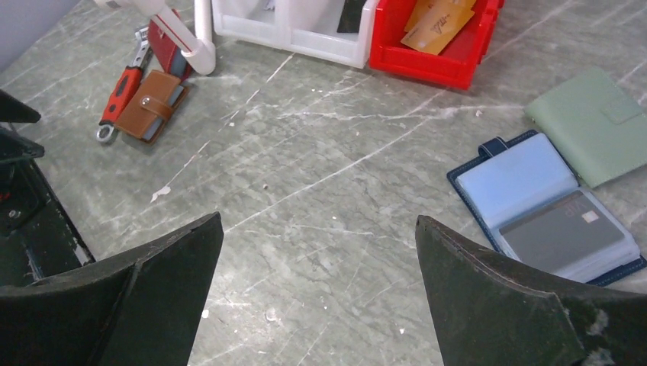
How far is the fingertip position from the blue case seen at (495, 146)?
26.6 cm
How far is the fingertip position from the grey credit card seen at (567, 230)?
27.1 cm
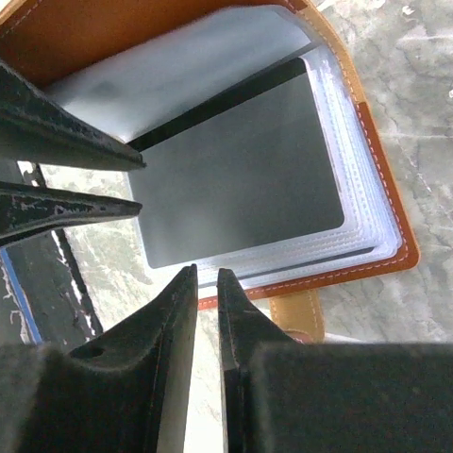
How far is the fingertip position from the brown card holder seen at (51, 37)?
8.9 cm
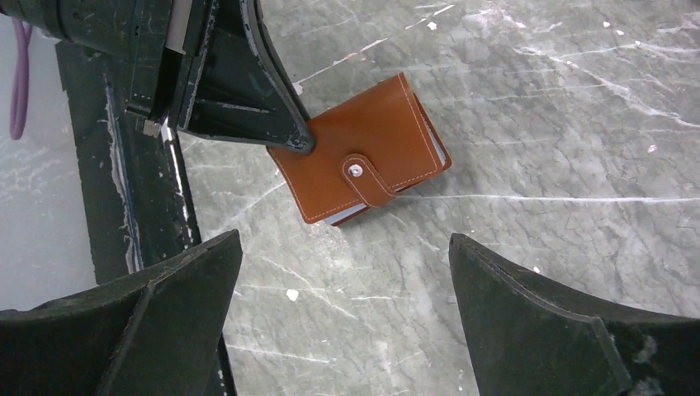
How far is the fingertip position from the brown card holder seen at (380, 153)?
9.7 cm
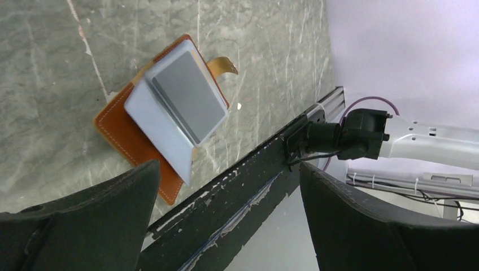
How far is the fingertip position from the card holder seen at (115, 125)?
9.6 cm
